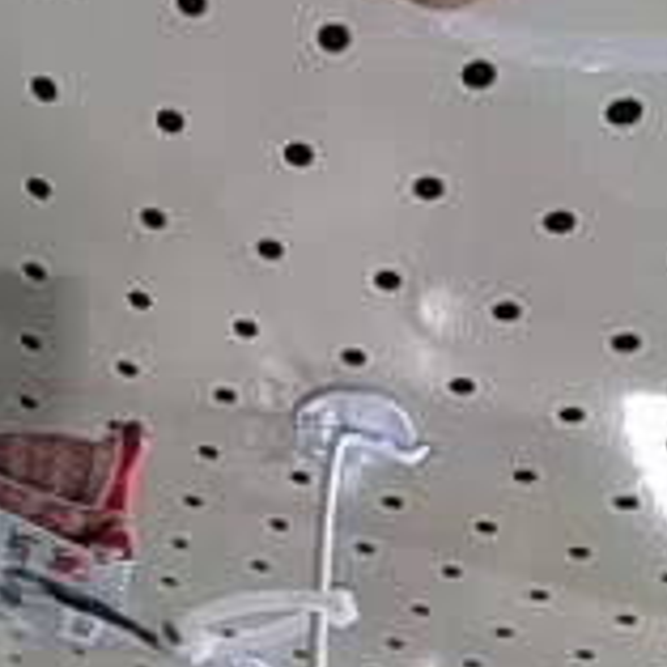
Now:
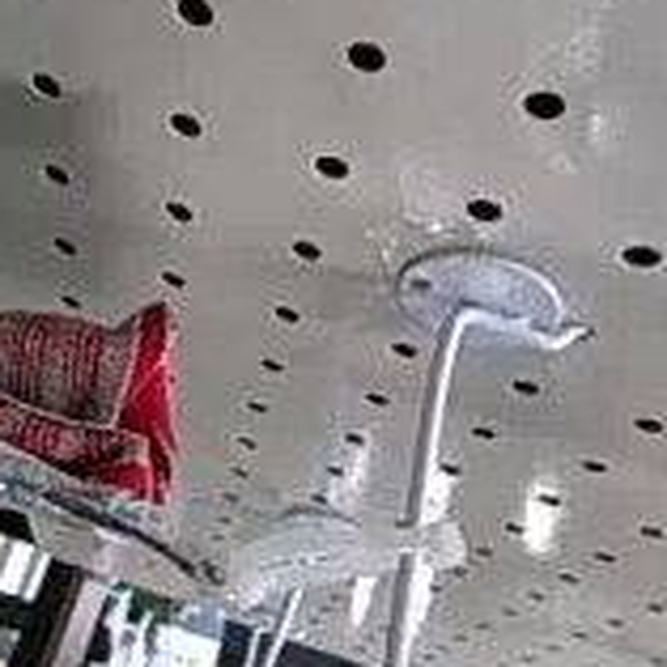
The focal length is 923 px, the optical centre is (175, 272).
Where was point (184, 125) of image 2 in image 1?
[137, 299]
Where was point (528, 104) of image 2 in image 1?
[377, 279]
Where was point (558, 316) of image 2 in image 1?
[411, 437]
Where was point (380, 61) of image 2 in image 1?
[279, 252]
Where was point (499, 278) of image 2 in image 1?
[367, 408]
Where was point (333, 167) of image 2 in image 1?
[246, 329]
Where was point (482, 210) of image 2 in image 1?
[352, 356]
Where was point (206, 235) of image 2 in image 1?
[146, 387]
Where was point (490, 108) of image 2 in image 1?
[353, 283]
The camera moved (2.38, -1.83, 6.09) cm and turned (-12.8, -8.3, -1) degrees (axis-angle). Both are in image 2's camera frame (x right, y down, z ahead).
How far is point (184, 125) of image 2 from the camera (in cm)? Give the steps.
Same point in image 1: (137, 299)
Lens distortion: small
Without the rotation = (137, 299) rotated by (12.8, 8.3, 1) degrees = (274, 90)
Disparity in x = 274 - 184 = 90 px
Pixels from centre = 274 - 175 = 99 px
Depth = (focal length * move right - pixels from centre * move ahead) / disparity = (923 * 2.38 - 99 * 6.09) / 90 = (2196.74 - 602.91) / 90 = 1593.83 / 90 = 17.7 cm
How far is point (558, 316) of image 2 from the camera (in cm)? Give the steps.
Same point in image 1: (411, 437)
Lens distortion: small
Without the rotation = (411, 437) rotated by (12.8, 8.3, 1) degrees = (554, 237)
Disparity in y = 237 - 316 = -79 px
Pixels from centre = 237 - 272 = -35 px
Depth = (focal length * move down - pixels from centre * move ahead) / disparity = (923 * (-1.83) - (-35) * 6.09) / (-79) = (-1689.09 - (-213.15)) / (-79) = -1475.94 / (-79) = 18.7 cm
